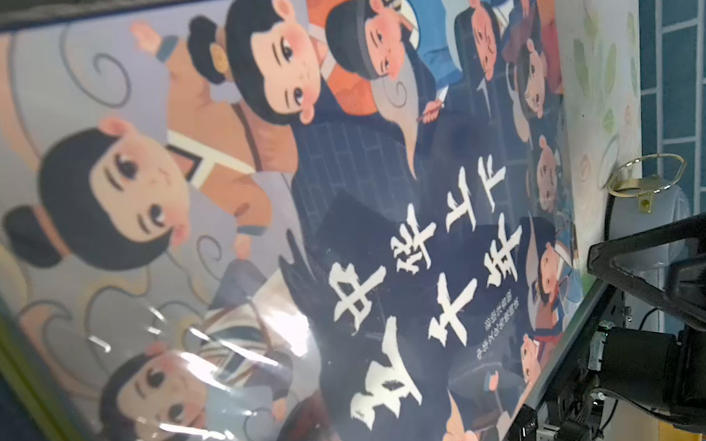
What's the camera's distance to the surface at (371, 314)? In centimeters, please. 12.2 cm
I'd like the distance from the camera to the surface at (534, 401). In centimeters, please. 31.6 cm
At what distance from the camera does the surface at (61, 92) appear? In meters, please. 0.073 m
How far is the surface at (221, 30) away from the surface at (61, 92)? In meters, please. 0.032 m
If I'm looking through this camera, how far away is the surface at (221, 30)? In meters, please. 0.093 m
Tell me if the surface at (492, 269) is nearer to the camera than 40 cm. yes
